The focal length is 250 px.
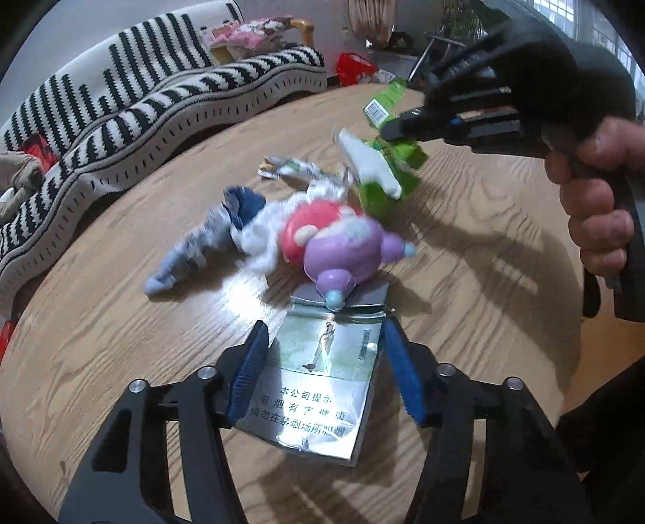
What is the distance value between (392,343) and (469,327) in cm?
8.8

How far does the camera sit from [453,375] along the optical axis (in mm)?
70

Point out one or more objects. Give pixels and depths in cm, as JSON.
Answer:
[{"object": "bench", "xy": [484, 250], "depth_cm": 18.7}, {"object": "pack", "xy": [319, 387], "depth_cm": 9.6}]

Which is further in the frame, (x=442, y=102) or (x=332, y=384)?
(x=442, y=102)

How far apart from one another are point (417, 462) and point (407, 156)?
0.201 m

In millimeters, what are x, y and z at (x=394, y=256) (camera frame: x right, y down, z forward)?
(39, -3, 135)

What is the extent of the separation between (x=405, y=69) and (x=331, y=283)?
264.9 cm

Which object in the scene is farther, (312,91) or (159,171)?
(312,91)

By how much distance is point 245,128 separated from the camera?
0.349m

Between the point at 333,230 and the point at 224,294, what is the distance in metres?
0.099

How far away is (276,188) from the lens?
243mm

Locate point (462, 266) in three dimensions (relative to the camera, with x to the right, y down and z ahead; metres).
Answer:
(0.111, 0.004, 0.179)

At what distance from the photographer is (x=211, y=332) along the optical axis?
0.516 feet

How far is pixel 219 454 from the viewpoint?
0.043 m

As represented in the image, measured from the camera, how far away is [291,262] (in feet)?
0.493

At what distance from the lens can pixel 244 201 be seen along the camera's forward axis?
18.8 cm

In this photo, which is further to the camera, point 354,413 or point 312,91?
point 312,91

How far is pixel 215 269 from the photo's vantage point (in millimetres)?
189
